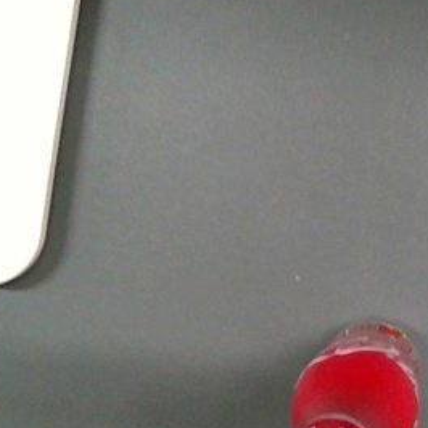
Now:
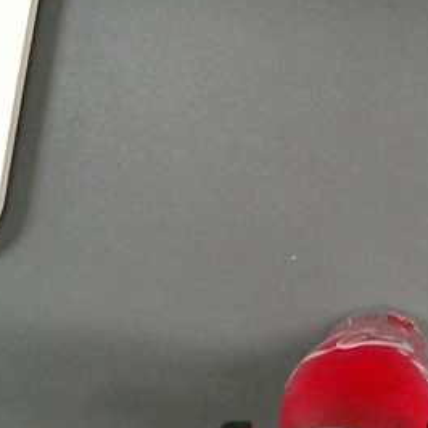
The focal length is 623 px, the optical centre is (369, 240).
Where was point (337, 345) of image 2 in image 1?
[336, 351]
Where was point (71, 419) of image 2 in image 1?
[106, 423]
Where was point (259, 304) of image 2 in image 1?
[268, 319]
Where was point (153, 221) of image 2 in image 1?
[174, 249]
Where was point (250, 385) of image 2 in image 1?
[262, 389]
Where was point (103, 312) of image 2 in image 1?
[133, 330]
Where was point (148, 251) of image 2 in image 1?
[171, 275]
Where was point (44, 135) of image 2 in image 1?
[77, 177]
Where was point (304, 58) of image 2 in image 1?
[302, 105]
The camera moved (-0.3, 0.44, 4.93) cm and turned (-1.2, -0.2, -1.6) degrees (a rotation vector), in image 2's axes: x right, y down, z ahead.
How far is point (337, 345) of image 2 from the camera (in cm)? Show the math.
Same point in image 1: (336, 351)
Lens distortion: small
With the camera's turn undone = (336, 351) rotated by (1.2, 0.2, 1.6) degrees = (335, 337)
Disparity in y = 337 - 345 = -8 px, too small to triangulate
Depth by eye ≈ 21.9 cm
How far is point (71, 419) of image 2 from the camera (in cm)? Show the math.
Same point in image 1: (106, 423)
Lens distortion: small
With the camera's turn undone = (106, 423) rotated by (1.2, 0.2, 1.6) degrees = (105, 401)
Disparity in x = 105 - 71 = 34 px
Pixels from centre = 105 - 369 = -264 px
Depth = (focal length * move right - pixels from centre * move ahead) / disparity = (623 * (-0.3) - (-264) * 4.93) / 34 = (-186.9 - (-1301.52)) / 34 = 1114.62 / 34 = 32.8 cm
